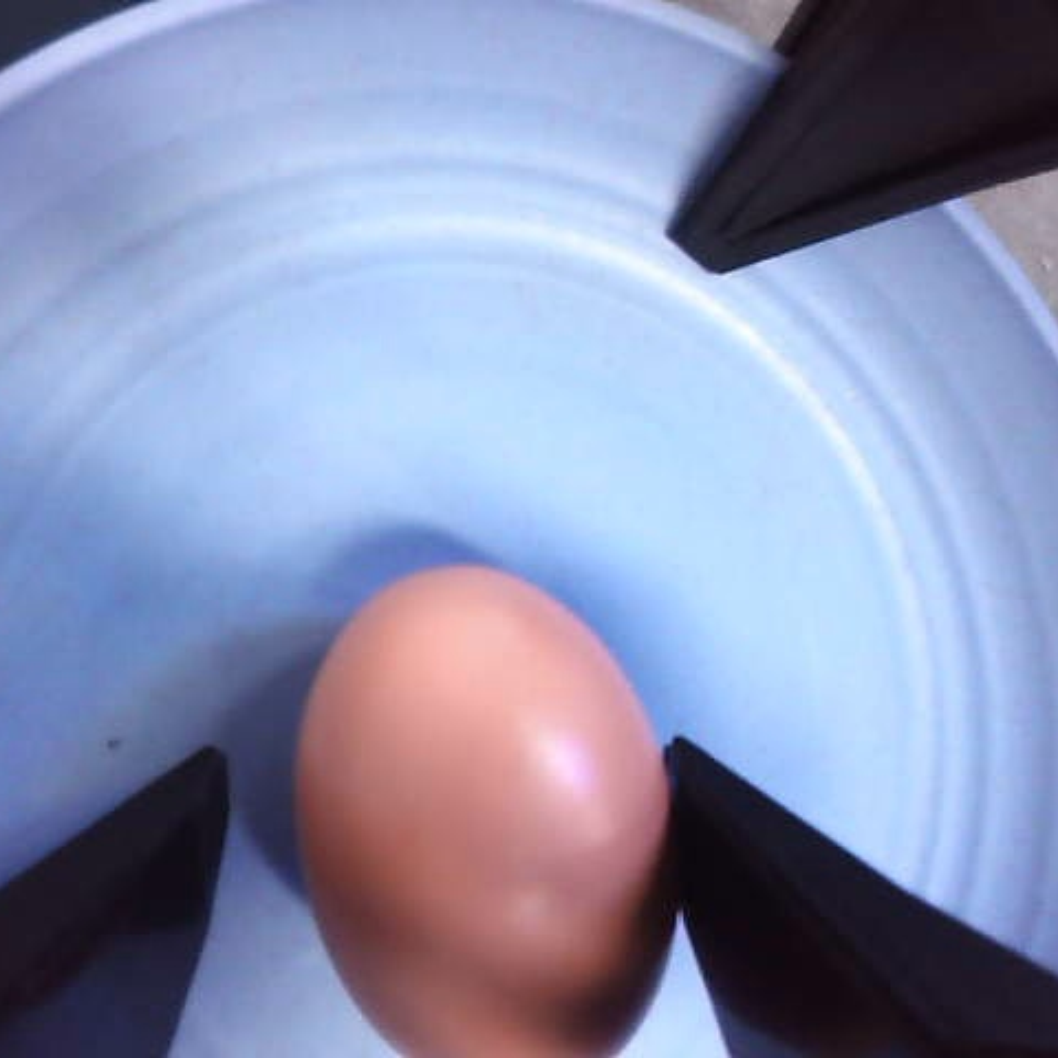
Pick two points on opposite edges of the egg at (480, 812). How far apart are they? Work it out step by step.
True size ≈ 4.1 cm
Edge pixels: (298, 819), (668, 805)
Size in the image = √((668 − 298)² + (819 − 805)²) = 370 px
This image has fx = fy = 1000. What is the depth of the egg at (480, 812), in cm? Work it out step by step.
Distance from the camera = focal length × true size / size in the image = 1000 × 4.1 / 370 = 11.1 cm
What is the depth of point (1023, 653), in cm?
15.3
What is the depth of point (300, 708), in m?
0.134
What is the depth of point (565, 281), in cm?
15.0
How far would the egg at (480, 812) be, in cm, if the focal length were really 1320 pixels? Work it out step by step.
Distance from the camera = focal length × true size / size in the image = 1320 × 4.1 / 370 = 14.6 cm
